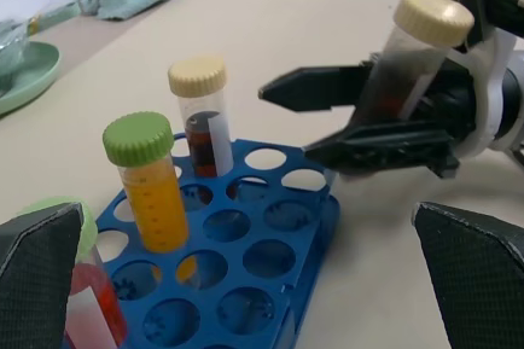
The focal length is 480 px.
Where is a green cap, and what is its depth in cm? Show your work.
Pixel: (138, 139)
Edge pixels: (105, 149), (171, 129)
Size in the image = √((171 − 105)² + (149 − 129)²) = 69 px
True size ≈ 3.3 cm
Depth = focal length × true size ÷ size in the image = 480 × 3.3 ÷ 69 = 23.0 cm
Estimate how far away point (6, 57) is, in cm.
55.1
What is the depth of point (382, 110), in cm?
26.0
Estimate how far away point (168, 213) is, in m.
0.250
